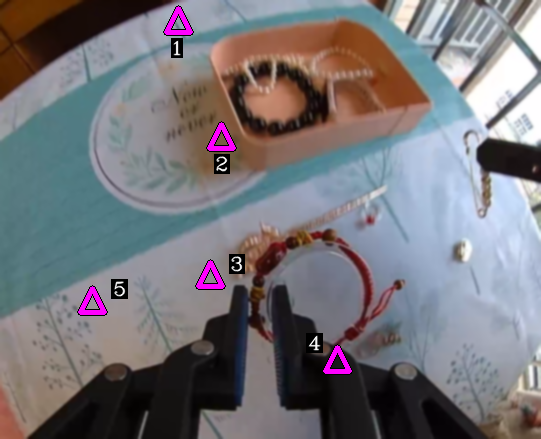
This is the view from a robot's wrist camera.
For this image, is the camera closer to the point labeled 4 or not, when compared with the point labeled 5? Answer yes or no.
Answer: Yes
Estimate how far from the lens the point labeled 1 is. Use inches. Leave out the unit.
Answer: 11.5
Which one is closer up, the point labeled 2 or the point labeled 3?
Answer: point labeled 3
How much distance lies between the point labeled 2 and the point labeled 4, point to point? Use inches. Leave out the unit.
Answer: 8.5
